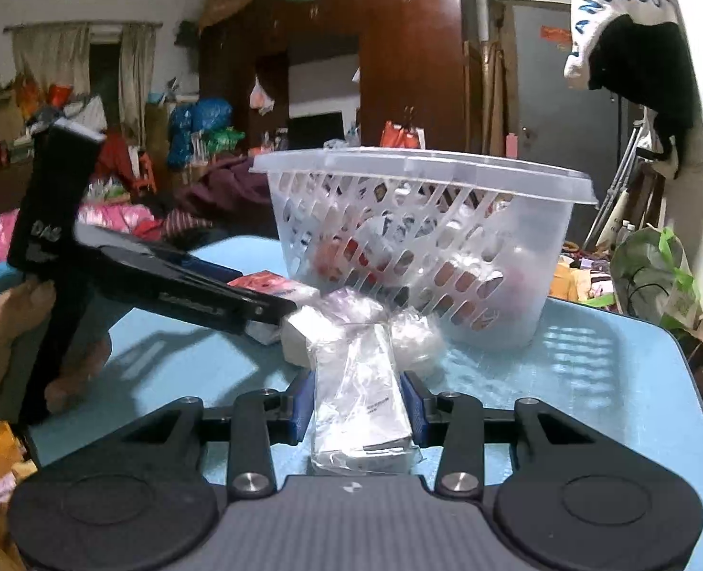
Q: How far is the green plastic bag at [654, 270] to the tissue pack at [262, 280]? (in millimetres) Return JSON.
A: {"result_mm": 892}
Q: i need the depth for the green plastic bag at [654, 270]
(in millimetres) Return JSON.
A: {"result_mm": 636}
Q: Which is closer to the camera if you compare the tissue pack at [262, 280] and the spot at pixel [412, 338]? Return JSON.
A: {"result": "spot at pixel [412, 338]"}
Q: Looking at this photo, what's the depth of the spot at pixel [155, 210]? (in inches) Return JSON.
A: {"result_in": 67.5}
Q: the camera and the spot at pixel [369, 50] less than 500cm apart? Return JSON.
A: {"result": true}
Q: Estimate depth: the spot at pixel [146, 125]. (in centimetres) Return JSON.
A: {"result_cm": 307.4}
